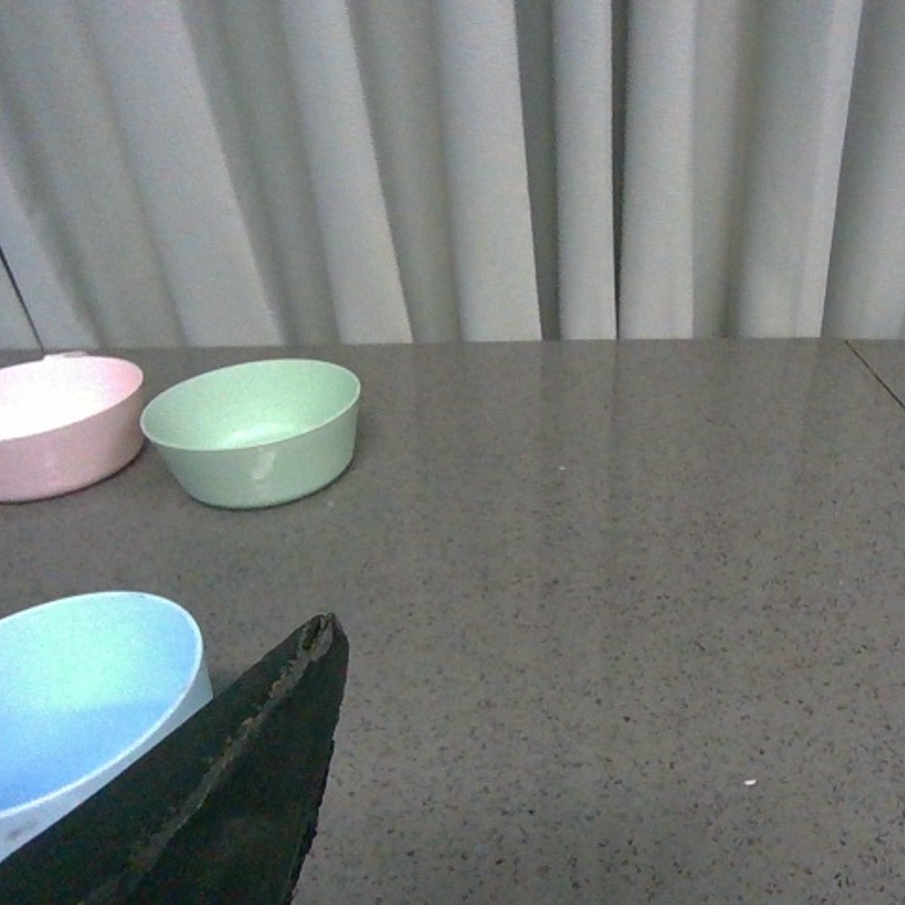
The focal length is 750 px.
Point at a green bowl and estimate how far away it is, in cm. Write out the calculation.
Position in the image: (232, 460)
Edge pixels: (158, 448), (354, 420)
Apparent span = sqrt((354 - 158)^2 + (448 - 420)^2) = 198 px
Real span ≈ 9.9 cm
Distance from the camera = focal length * real span / apparent span = 750 * 9.9 / 198 = 37.5 cm
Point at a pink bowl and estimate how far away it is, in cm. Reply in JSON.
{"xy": [78, 425], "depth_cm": 40.4}
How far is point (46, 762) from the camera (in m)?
0.237
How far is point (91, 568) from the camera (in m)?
0.365
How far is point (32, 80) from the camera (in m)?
0.542
